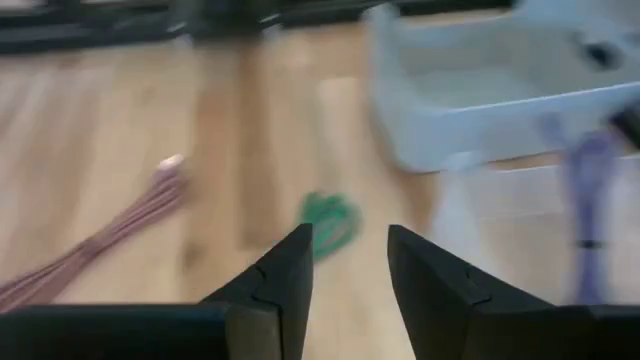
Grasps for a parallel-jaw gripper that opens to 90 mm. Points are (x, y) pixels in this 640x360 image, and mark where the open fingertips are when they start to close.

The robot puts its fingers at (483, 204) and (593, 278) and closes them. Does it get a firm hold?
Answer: No

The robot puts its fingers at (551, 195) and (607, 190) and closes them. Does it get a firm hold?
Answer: Yes

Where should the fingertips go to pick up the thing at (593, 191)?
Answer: [[557, 217], [613, 209]]

